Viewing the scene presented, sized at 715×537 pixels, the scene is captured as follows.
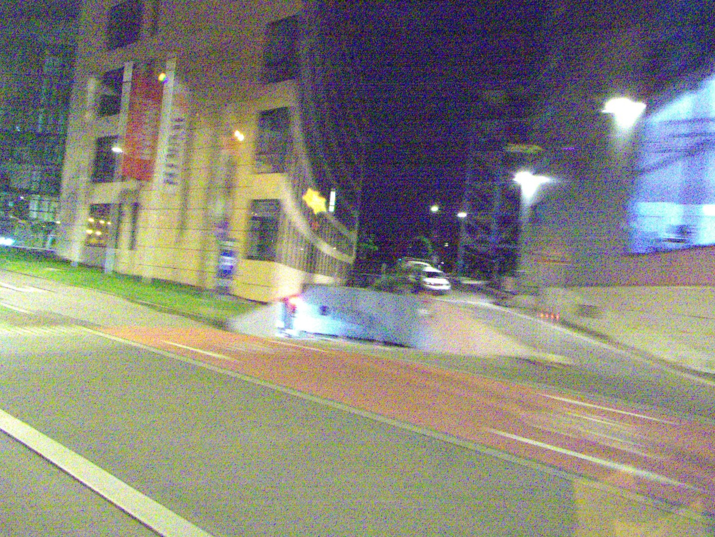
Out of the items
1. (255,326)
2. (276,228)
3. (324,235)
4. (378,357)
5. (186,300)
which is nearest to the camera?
(378,357)

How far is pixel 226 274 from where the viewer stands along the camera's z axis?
15.2 metres

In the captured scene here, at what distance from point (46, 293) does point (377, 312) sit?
19001mm

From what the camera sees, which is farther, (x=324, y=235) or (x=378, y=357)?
(x=324, y=235)

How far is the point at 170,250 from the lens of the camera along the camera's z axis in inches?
796

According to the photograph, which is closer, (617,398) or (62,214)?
(617,398)

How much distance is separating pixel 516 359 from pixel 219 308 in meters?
8.08

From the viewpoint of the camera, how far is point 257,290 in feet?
56.1

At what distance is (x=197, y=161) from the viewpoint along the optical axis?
19659 millimetres

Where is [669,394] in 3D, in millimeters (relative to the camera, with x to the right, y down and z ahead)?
(5481, 2128, 7577)

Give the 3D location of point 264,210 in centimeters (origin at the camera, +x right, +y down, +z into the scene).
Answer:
(-431, -261, 2073)

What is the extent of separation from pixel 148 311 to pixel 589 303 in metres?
18.8

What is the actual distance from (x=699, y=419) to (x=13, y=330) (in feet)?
32.6

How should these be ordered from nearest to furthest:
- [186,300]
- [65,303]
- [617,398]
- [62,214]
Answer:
[617,398], [65,303], [186,300], [62,214]

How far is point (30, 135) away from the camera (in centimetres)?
4703

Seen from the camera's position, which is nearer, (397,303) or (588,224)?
(588,224)

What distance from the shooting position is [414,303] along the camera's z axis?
979 inches

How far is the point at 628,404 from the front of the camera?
6330 mm

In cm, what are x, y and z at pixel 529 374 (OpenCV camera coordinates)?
(323, 191, 816)

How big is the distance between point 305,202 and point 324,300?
21.6 feet

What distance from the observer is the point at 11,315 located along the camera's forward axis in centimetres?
798

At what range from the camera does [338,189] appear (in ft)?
170

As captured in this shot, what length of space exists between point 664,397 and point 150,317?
34.9 feet
